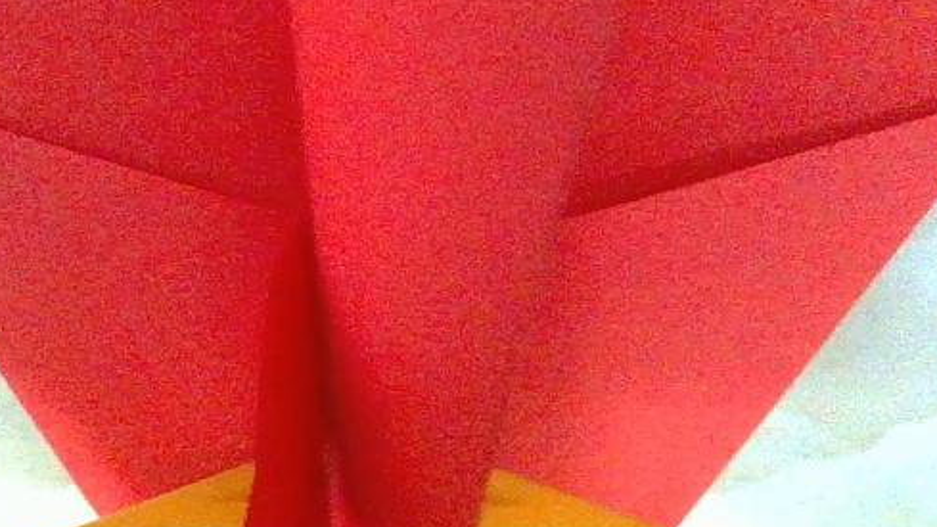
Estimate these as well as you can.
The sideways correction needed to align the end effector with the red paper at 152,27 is 2.2 centimeters to the left.
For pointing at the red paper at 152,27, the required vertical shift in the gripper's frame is up.
